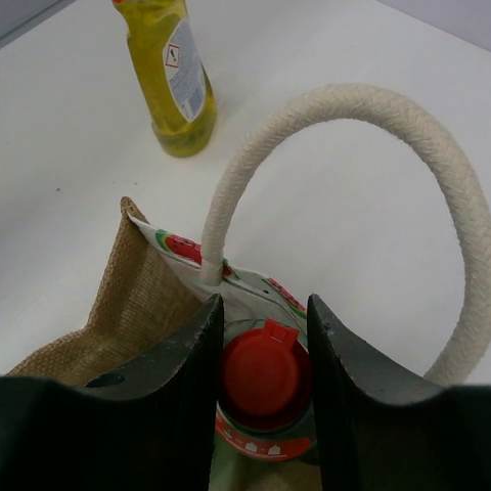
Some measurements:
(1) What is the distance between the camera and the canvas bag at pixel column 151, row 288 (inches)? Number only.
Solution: 9.1
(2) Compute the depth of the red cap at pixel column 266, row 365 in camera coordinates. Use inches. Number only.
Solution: 4.5
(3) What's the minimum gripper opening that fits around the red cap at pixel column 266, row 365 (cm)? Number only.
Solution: 2.7
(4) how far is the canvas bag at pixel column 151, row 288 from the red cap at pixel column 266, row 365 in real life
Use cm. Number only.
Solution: 13.7
